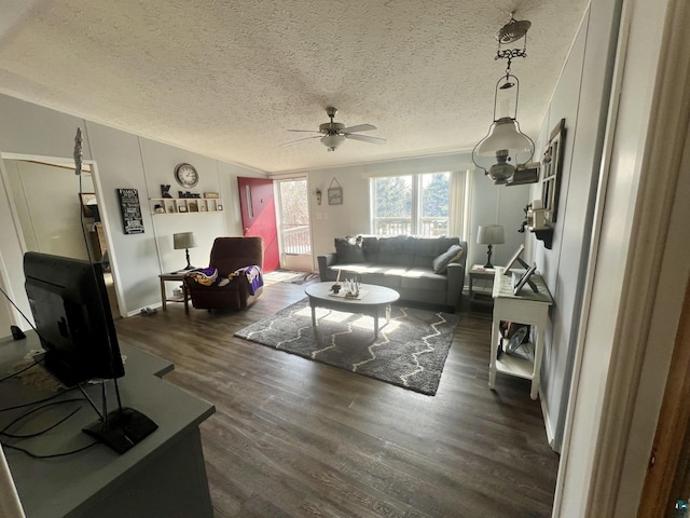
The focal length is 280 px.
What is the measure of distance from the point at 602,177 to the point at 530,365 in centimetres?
179

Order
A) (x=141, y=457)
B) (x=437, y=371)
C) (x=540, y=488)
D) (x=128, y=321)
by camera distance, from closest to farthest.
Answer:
1. (x=141, y=457)
2. (x=540, y=488)
3. (x=437, y=371)
4. (x=128, y=321)

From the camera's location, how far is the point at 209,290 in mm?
3584

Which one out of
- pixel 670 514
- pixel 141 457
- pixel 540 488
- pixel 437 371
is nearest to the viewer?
pixel 670 514

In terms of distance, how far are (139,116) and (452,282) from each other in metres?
4.19

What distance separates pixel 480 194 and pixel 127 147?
4.92 m

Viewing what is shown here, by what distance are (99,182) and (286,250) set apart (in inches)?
135

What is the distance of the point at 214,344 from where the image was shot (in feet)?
9.39

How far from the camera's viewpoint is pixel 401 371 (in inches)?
90.0

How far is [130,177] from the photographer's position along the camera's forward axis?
369 cm

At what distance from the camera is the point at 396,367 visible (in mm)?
2348

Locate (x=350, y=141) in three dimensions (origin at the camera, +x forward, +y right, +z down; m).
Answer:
(3.99, 0.09, -1.70)

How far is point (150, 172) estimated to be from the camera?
12.8 feet

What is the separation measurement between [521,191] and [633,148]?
150 inches

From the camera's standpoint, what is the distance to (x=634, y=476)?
2.02 feet

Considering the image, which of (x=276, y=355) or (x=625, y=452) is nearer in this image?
(x=625, y=452)

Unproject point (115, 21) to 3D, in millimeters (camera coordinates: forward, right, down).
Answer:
(1781, -1482, -1538)

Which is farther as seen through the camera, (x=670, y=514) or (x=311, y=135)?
(x=311, y=135)

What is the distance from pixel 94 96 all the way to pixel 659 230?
414 cm

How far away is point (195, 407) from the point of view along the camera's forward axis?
896 millimetres

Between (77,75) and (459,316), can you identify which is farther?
(459,316)

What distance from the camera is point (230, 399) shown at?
204cm

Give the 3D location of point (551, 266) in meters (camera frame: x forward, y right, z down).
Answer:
(1.97, 1.48, 0.05)
